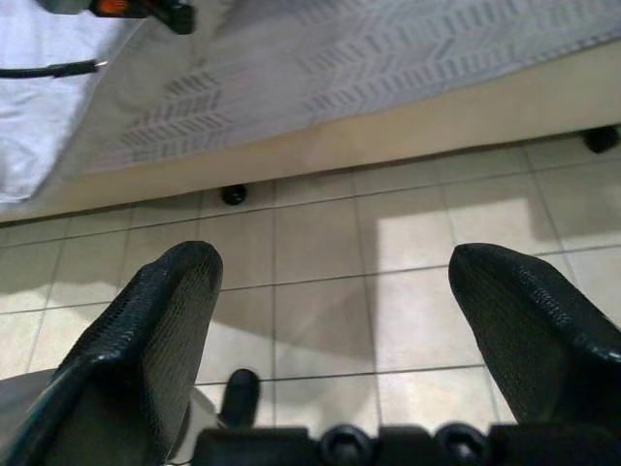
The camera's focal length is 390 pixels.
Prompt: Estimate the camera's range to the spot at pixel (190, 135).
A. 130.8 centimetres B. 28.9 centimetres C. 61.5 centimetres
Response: C

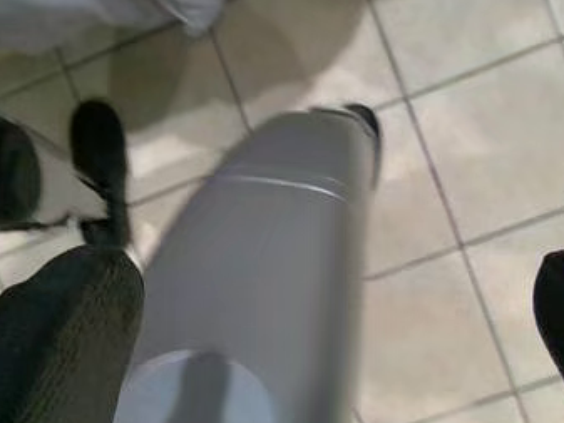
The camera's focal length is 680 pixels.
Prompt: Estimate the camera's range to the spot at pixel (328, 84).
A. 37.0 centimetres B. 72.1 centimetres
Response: B

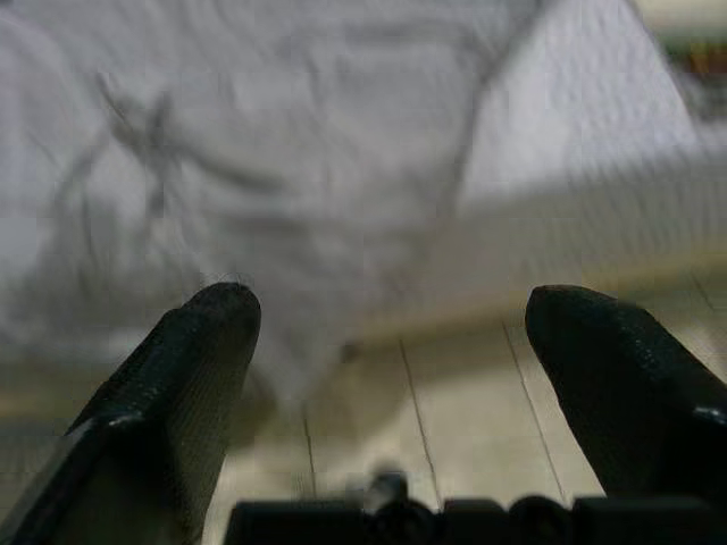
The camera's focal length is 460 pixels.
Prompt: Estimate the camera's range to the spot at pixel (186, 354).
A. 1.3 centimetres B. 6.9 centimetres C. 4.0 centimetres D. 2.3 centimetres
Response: B

